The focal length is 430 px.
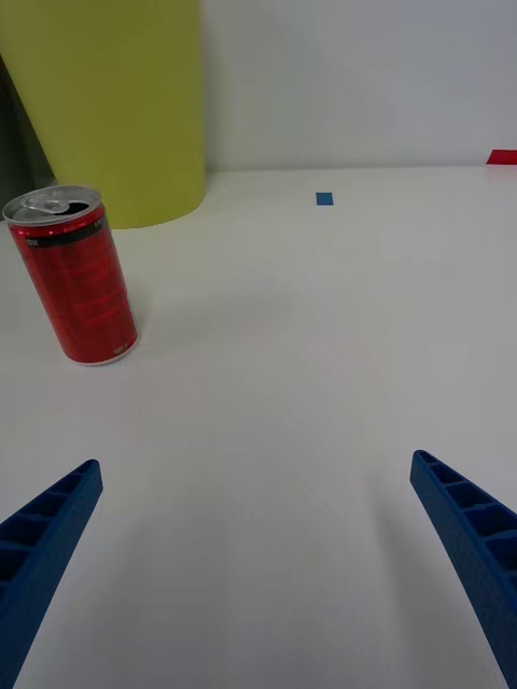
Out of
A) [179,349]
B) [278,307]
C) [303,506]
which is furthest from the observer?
[278,307]

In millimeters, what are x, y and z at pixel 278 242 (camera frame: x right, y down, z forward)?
(23, -101, 409)

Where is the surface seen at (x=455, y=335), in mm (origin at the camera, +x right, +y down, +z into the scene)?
(140, -9, 294)

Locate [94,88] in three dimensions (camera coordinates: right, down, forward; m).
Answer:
(-0.135, -0.218, 0.352)

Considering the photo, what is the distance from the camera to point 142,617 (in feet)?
0.551

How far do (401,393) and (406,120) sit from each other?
1.395 feet

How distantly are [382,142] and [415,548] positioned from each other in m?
0.512

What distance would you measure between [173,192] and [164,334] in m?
0.204

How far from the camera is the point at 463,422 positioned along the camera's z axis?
0.236 metres

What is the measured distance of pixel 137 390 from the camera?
0.265 m

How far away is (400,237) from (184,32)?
26.8 centimetres

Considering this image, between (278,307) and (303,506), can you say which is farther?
(278,307)

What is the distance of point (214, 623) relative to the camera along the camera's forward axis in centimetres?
16.6

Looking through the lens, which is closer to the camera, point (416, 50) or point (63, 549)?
point (63, 549)

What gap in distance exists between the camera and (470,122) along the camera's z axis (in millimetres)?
524

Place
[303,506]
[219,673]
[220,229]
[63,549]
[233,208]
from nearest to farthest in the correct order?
[63,549] < [219,673] < [303,506] < [220,229] < [233,208]

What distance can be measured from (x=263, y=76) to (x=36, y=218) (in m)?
0.395

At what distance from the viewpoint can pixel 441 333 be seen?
29.7 cm

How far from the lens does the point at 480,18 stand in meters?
0.458

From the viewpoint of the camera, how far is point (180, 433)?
0.238 m

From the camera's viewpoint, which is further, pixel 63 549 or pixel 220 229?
pixel 220 229

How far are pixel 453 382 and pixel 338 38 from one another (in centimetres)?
42.9

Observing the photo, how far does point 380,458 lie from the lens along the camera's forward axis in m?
0.221
